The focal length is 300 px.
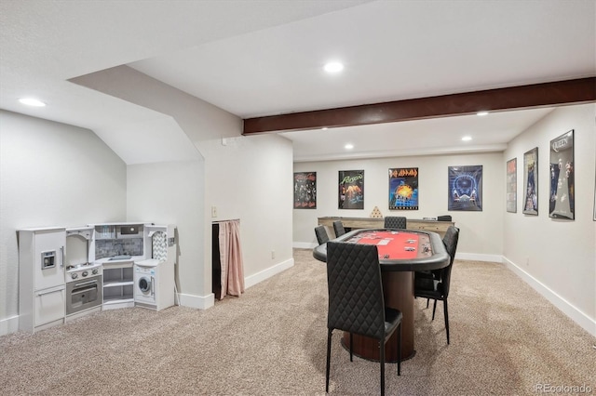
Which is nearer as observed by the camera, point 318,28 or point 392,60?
point 318,28

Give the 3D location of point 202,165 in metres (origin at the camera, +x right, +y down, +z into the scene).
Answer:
(-1.18, -0.41, 3.74)

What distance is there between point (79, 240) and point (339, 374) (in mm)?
3443

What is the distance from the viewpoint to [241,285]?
14.0 ft

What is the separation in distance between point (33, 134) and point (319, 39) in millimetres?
3289

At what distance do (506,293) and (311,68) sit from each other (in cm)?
408

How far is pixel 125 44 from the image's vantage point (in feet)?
5.78

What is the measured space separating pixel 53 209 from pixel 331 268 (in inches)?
132

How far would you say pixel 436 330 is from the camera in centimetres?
302

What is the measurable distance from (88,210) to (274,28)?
134 inches

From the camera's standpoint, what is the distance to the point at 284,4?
1.39m

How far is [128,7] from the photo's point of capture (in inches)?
55.9

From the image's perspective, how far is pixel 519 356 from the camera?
8.30ft

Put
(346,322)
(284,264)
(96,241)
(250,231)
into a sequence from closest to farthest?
(346,322) → (96,241) → (250,231) → (284,264)

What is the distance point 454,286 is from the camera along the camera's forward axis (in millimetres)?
4543

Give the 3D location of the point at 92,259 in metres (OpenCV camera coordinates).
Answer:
(-2.58, 0.78, 3.81)

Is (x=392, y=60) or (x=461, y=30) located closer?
(x=461, y=30)

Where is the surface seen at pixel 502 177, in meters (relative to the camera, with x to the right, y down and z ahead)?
(4.28, -0.44, 6.34)

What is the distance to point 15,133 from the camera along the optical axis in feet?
10.4

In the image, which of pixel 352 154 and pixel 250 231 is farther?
pixel 352 154

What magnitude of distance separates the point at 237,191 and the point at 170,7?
10.1 feet

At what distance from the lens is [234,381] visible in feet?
7.25

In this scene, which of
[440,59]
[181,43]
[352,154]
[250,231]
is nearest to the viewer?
[181,43]
